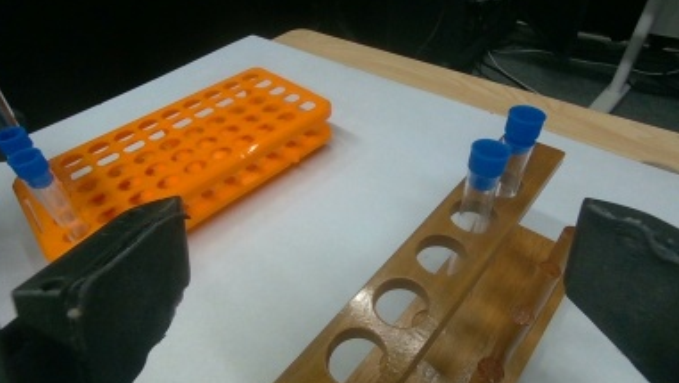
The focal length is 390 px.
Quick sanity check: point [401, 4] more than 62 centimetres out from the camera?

Yes

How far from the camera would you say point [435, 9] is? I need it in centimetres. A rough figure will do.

Roughly 145 centimetres

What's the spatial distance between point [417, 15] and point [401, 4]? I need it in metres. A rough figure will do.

Roughly 0.07 metres

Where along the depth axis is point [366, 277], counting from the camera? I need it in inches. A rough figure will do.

Roughly 11 inches

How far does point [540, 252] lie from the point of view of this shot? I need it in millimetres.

Roughly 254 millimetres

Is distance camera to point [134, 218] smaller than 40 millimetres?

No

